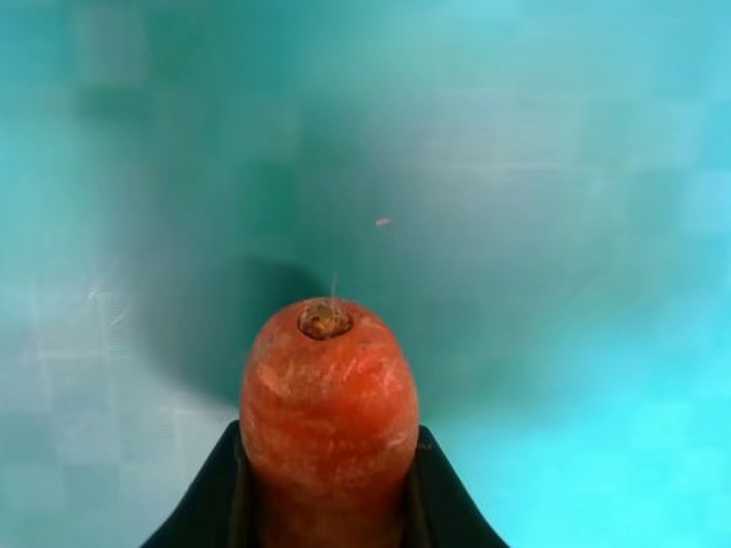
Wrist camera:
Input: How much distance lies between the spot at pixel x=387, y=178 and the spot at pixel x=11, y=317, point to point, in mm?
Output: Roughly 80 mm
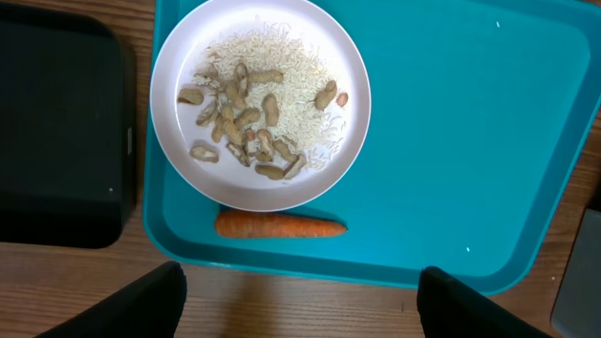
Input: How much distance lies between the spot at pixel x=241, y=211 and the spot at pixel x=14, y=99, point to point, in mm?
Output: Roughly 214 mm
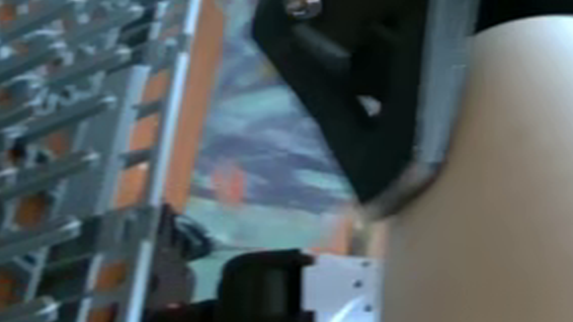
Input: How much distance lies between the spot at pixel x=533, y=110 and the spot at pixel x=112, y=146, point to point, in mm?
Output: Roughly 399 mm
